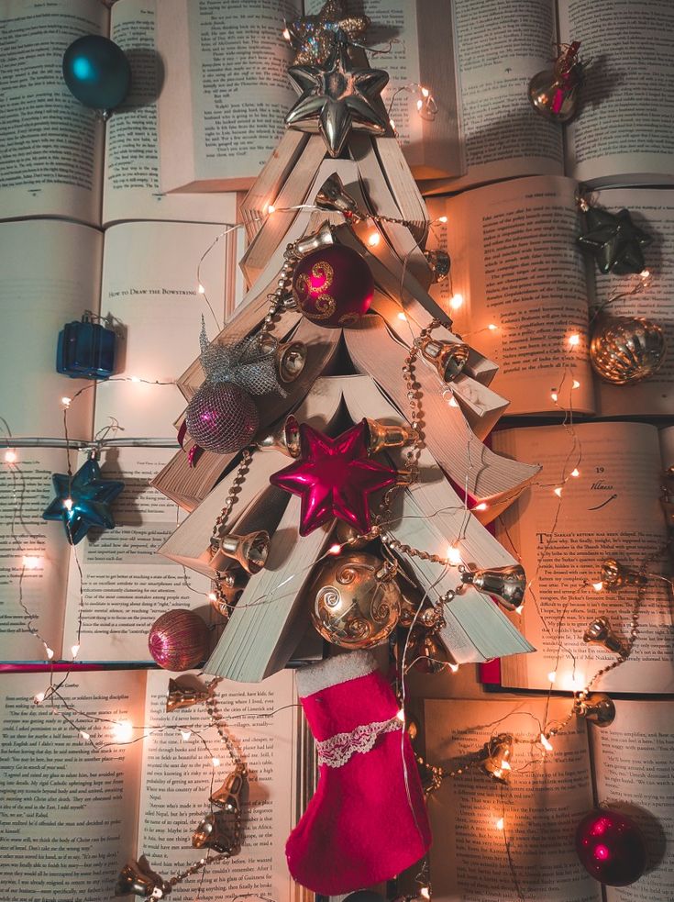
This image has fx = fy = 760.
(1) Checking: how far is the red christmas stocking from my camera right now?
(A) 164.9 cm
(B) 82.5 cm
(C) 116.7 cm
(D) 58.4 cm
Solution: (D)
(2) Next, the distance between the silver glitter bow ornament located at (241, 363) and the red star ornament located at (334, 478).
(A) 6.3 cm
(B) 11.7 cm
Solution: (B)
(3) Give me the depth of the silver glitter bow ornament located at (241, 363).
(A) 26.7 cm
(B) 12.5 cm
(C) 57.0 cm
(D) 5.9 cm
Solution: (C)
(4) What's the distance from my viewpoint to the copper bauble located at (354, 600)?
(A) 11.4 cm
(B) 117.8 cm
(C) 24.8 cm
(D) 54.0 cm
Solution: (D)
